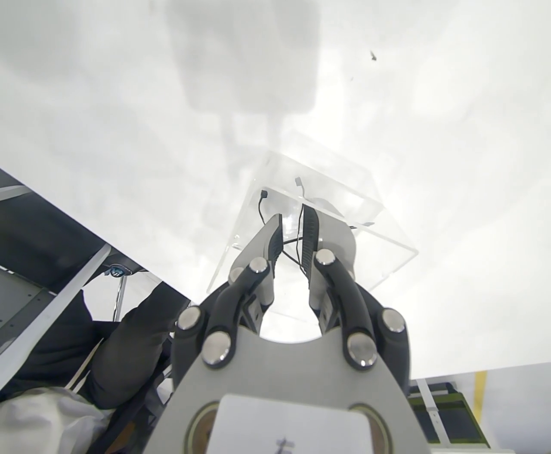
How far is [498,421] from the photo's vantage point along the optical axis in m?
2.48

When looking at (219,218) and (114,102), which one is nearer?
(114,102)

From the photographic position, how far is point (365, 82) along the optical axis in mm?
95

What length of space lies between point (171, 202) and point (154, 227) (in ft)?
0.10

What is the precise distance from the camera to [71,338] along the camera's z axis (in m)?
0.63

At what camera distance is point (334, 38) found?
0.283 ft

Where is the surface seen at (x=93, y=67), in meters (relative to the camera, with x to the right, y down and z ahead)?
(-0.099, -0.072, 0.095)

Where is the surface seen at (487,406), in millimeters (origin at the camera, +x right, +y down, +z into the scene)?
(2310, 2301, 2235)

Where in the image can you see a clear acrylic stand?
(378, 241)

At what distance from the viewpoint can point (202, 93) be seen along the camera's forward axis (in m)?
0.10

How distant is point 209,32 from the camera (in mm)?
87

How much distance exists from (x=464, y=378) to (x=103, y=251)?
3001 millimetres

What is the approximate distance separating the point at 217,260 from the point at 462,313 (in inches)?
10.16

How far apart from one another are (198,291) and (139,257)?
6.5 centimetres

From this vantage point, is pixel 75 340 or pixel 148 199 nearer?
pixel 148 199

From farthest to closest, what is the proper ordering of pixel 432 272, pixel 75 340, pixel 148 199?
pixel 75 340 → pixel 432 272 → pixel 148 199

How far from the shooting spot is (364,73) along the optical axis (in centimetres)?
9.3

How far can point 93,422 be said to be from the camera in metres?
0.60
